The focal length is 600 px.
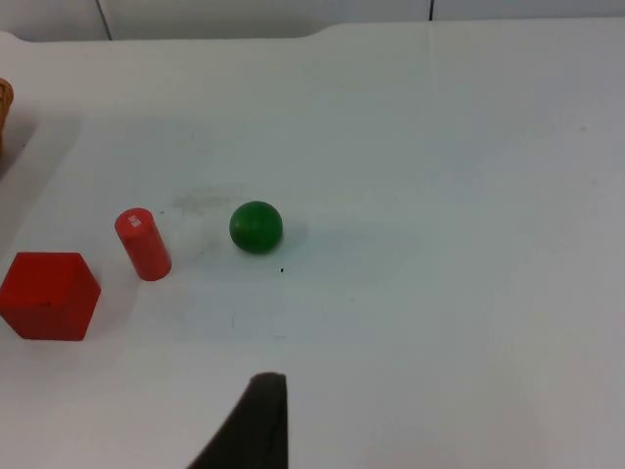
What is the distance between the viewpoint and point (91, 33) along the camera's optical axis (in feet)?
2.552

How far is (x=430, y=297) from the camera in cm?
46.6

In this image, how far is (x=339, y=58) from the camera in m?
0.699

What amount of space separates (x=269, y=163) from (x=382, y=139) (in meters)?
0.115

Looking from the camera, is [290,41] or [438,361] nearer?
[438,361]

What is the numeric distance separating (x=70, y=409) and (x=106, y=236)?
6.46 inches

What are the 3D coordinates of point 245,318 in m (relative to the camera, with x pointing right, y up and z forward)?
(-0.052, -0.065, 0.462)

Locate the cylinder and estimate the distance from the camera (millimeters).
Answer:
(143, 245), 459 millimeters

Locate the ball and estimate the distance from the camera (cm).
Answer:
(257,226), 48.3 cm

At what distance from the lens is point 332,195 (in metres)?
0.549

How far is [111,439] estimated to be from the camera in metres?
0.402

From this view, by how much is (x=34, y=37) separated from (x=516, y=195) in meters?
0.632

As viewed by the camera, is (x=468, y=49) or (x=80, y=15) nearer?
(x=468, y=49)

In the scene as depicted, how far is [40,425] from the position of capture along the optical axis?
0.412m

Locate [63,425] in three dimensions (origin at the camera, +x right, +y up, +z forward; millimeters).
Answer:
(-171, -131, 411)

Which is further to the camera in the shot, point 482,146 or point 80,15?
point 80,15

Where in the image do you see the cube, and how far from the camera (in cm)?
(47, 297), 42.5 cm

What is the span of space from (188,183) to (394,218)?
0.650 ft

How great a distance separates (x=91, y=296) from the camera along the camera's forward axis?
1.543 feet

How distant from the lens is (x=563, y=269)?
1.565ft
